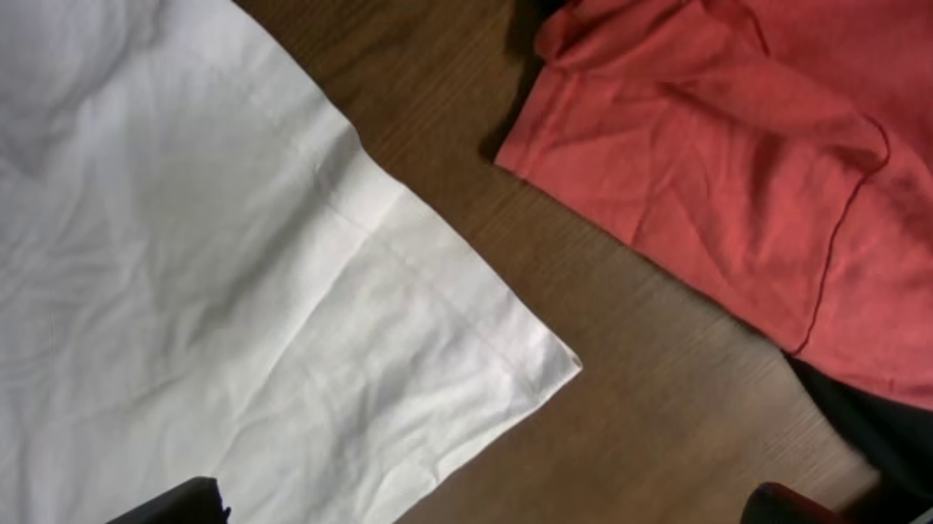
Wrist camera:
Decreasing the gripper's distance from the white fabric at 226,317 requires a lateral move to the left.
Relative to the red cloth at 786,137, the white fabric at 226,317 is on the left in the image.
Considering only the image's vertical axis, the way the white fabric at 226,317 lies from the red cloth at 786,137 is down.
